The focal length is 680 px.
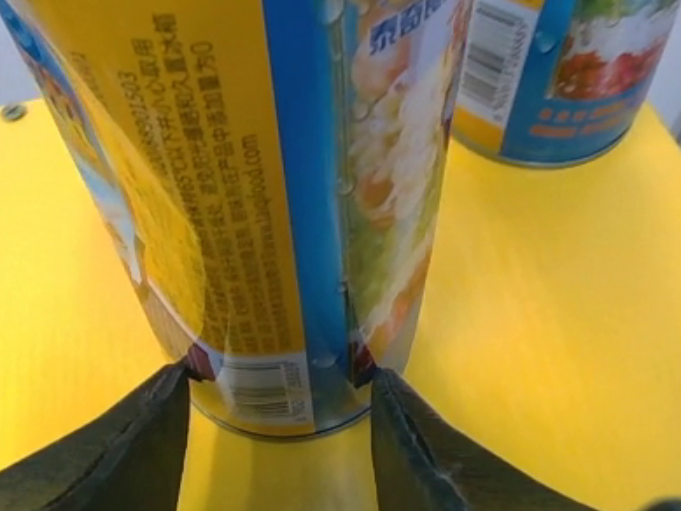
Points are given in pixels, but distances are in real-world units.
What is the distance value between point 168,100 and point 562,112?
0.141 metres

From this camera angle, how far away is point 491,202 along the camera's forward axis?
0.662ft

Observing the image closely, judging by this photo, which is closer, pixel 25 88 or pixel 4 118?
pixel 4 118

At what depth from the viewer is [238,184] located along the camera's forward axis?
8.3 cm

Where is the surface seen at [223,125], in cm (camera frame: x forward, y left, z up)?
(7.5, 1.3, 1.4)

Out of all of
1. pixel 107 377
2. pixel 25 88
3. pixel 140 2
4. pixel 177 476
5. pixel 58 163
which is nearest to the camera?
pixel 140 2

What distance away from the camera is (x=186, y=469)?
0.518ft

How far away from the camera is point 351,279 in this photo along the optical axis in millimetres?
108

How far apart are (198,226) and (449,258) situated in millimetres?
112

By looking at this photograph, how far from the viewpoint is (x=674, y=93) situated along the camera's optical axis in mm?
586

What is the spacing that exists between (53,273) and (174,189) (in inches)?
4.81

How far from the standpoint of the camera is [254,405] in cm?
14.1

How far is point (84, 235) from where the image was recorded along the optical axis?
19.7 cm

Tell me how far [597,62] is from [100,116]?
5.31 inches

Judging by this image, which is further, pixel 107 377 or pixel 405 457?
pixel 107 377

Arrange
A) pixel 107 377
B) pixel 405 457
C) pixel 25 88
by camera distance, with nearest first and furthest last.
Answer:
pixel 405 457, pixel 107 377, pixel 25 88

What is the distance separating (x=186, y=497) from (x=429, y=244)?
83 mm

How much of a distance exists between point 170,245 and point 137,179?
14 millimetres

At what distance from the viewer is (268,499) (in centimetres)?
15.4

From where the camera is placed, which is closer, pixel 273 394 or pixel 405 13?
pixel 405 13

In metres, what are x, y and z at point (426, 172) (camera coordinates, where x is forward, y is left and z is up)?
(0.103, -0.013, 0.012)

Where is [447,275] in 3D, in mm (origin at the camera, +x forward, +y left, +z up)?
(188, -29, -6)

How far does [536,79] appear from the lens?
7.16 inches
